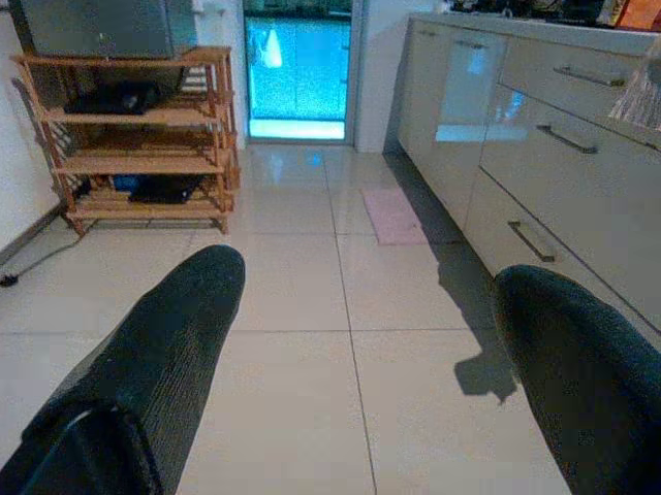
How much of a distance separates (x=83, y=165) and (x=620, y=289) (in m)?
1.45

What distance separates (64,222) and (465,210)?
1.36 m

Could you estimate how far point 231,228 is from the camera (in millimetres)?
1498

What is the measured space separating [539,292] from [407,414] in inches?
36.01

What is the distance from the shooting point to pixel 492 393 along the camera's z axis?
0.98 metres

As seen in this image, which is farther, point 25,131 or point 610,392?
point 25,131

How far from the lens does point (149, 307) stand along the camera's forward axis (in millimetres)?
72

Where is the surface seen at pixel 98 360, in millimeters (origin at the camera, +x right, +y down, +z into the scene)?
(-35, 17, 62)

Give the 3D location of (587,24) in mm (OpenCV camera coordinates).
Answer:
(520, -461, 877)

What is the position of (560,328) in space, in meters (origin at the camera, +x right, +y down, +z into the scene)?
(0.041, 0.015, 0.077)

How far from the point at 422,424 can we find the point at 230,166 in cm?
109.1

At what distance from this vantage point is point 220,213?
4.685ft

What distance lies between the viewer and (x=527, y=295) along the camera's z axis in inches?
3.43

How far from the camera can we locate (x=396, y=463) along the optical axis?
0.83m

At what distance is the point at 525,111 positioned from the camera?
3.384 ft

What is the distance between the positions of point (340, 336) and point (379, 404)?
0.703 ft

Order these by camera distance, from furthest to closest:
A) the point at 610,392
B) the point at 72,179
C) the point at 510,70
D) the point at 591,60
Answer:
the point at 72,179, the point at 510,70, the point at 591,60, the point at 610,392

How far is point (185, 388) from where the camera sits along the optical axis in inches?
2.78

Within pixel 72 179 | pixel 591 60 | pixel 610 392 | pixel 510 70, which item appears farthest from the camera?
pixel 72 179

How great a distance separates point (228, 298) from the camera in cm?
9.2

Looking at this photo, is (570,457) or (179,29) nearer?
(570,457)

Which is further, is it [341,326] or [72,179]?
[72,179]

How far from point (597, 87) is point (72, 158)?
4.752 ft
